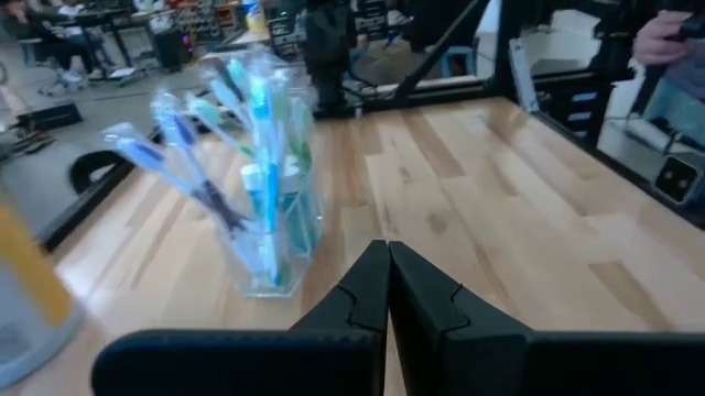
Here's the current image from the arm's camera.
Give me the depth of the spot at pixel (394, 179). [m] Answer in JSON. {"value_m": 0.48}
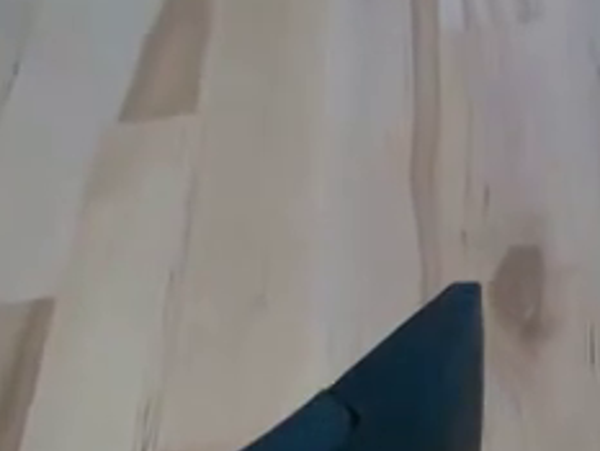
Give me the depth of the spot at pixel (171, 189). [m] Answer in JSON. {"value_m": 0.31}
